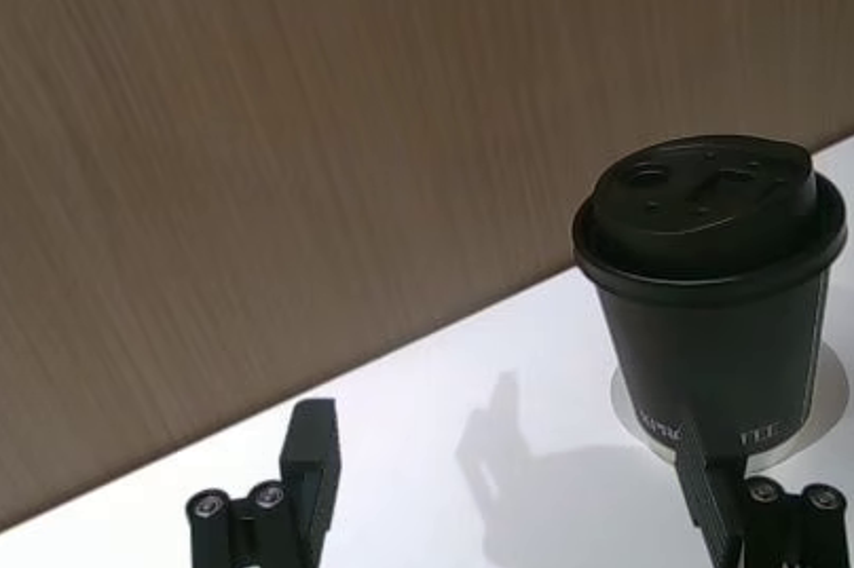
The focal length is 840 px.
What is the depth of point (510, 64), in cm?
38.9
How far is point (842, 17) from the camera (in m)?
0.47
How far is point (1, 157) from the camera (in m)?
0.31
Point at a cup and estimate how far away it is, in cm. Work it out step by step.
Location: (713, 300)
Edge pixels: (599, 296), (825, 296)
Size in the image = 825 - 599 = 226 px
Physical size ~ 7.2 cm
Depth = focal length * physical size / size in the image = 840 * 7.2 / 226 = 26.8 cm
